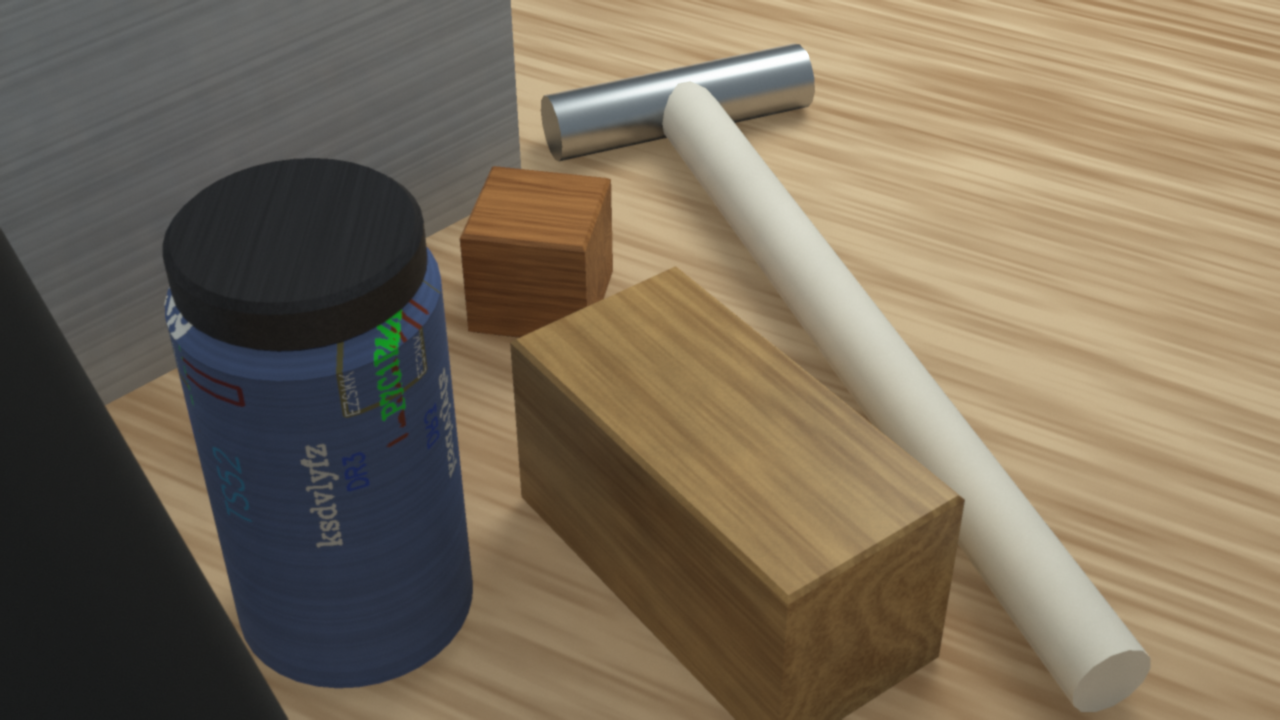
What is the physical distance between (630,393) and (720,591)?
64 mm

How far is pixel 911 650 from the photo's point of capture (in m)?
0.48

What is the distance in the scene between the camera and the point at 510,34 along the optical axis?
0.63 m

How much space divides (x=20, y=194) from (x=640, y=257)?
225 mm

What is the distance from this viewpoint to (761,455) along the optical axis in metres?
0.46

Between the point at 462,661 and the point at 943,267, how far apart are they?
9.75 inches

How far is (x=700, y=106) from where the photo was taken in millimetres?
674

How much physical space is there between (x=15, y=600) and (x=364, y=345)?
0.20 meters

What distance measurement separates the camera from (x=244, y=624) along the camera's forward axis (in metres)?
0.49

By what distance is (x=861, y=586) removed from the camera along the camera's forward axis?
44.3 cm

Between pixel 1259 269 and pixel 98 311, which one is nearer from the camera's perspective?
pixel 98 311

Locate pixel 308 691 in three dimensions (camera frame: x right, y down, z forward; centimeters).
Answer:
(-9.5, 9.5, 48.8)

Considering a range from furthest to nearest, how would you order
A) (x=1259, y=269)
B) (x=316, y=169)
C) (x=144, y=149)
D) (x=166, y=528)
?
1. (x=1259, y=269)
2. (x=144, y=149)
3. (x=316, y=169)
4. (x=166, y=528)

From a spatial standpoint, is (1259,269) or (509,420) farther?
(1259,269)

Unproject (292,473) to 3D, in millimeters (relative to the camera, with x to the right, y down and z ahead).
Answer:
(-87, 28, 426)

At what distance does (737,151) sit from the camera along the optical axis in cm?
65.0

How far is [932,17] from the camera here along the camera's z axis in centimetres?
77.6
